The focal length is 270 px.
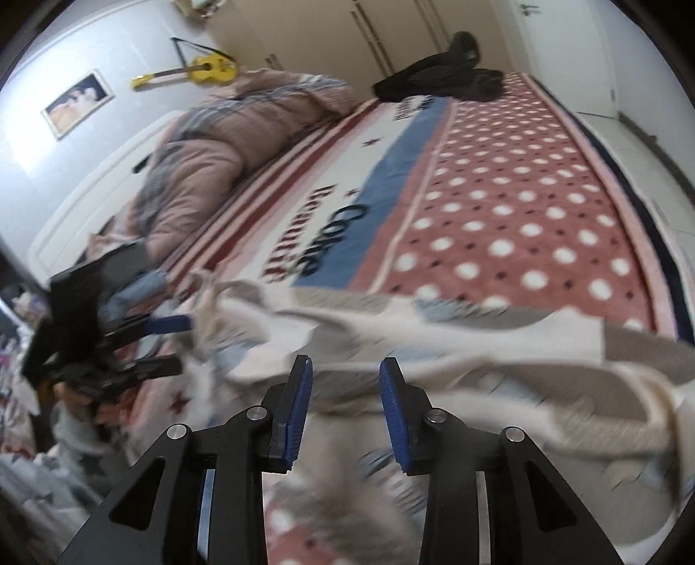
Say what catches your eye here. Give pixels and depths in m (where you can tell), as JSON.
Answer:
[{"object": "pants", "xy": [435, 348], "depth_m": 0.160}, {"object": "pink quilt", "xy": [209, 148], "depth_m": 0.741}, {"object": "yellow guitar", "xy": [204, 70]}]

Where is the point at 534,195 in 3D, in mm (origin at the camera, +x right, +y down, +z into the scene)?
(209, -108, 218)

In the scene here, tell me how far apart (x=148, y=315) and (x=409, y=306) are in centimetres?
29.2

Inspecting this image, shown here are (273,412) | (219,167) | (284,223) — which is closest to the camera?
(273,412)

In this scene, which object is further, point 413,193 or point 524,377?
point 413,193

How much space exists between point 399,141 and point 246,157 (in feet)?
2.041

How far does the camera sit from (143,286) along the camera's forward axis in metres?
0.381

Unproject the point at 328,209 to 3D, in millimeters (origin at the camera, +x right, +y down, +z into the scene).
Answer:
(-20, -135, 401)

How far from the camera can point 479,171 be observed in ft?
0.947

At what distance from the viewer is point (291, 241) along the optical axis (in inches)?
15.01

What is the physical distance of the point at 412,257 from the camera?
24.3 centimetres

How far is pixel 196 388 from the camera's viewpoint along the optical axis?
26.0cm

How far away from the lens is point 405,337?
176 millimetres

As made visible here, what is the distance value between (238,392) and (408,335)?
0.149m

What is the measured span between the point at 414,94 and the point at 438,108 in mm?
274

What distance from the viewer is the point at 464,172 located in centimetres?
30.1

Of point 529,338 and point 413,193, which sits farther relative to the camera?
point 413,193

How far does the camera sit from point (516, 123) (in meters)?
0.339
